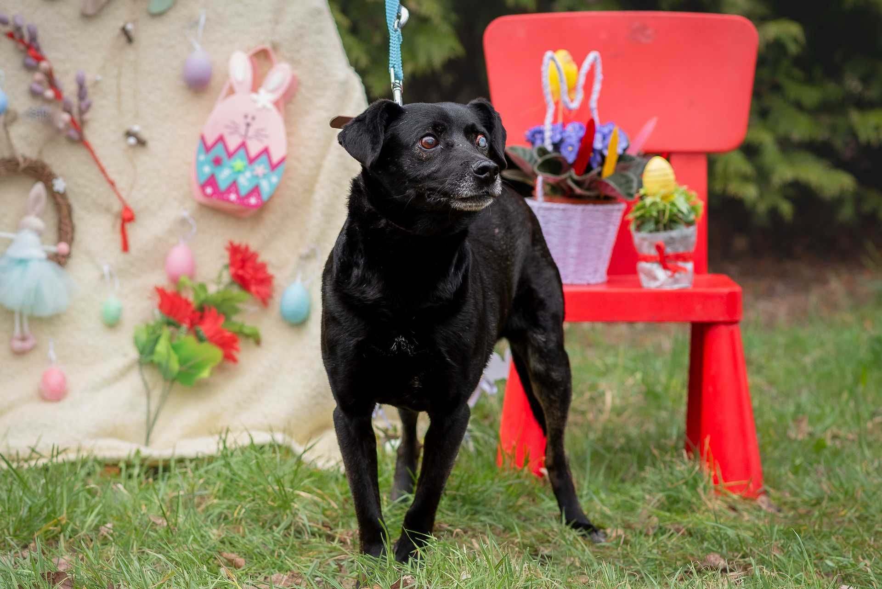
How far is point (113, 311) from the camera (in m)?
3.578
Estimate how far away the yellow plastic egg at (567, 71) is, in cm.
353.1
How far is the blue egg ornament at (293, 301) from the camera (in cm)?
356.1
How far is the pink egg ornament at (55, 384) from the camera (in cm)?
346.9
